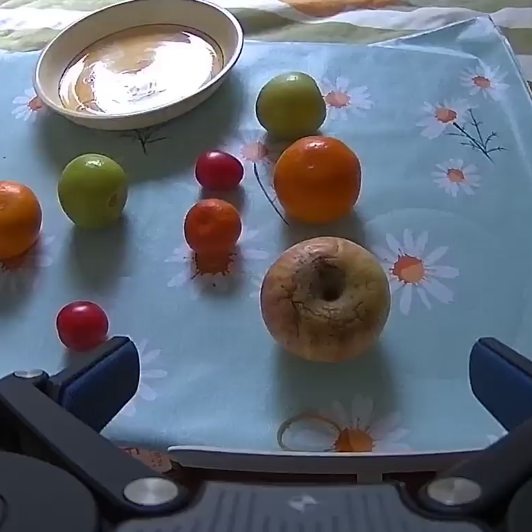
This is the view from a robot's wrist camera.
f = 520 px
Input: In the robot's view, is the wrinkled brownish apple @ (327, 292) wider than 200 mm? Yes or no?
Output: no
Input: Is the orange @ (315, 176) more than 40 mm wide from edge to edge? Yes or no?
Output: yes
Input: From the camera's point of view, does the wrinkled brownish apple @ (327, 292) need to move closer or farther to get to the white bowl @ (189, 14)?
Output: farther
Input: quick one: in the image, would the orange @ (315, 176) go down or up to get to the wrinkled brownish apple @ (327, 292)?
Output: down
